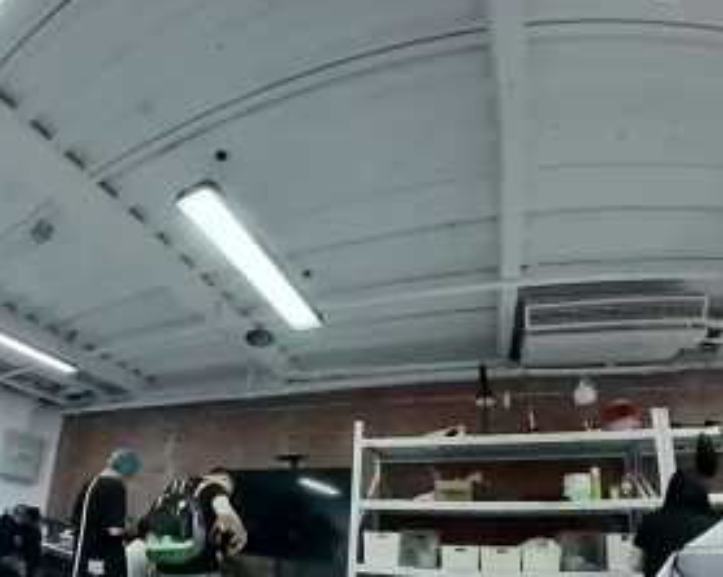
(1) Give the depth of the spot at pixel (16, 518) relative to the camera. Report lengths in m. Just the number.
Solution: 2.50
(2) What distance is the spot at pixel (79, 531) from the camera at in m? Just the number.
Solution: 1.66
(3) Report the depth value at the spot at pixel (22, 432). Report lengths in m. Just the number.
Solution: 3.42
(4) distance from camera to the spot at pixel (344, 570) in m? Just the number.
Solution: 2.44
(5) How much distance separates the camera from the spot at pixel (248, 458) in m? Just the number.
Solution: 3.22
